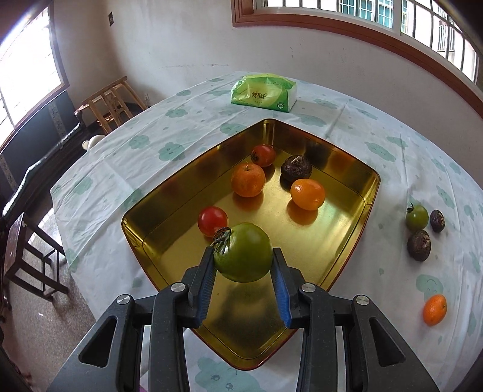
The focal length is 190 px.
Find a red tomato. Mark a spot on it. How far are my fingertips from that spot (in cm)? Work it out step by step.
Where the fingertips would meet: pixel (243, 255), depth ≈ 12.9 cm
Red tomato: pixel (212, 218), depth ≈ 17.7 cm
Forward = object depth - fingertip depth = 17.7 - 12.9 = 4.8 cm
Right of the fingertips ≈ -3.0 cm
Down from the fingertips ≈ -2.3 cm
Straight-line distance = sqrt(forward^2 + right^2 + down^2) = sqrt(4.8^2 + (-3.0)^2 + (-2.3)^2) = 6.1 cm
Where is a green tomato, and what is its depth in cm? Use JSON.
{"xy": [244, 251], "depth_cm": 10.2}
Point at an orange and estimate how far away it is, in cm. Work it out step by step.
Position in the image: (307, 194)
Edge pixels: (307, 178), (307, 210)
Size in the image = 210 - 178 = 32 px
True size ≈ 3.5 cm
Distance = focal length * true size / size in the image = 190 * 3.5 / 32 = 20.8 cm
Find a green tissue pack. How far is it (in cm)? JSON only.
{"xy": [272, 91], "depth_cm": 33.2}
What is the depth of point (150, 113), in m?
0.411
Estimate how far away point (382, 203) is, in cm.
20.5
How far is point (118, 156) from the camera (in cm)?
30.4
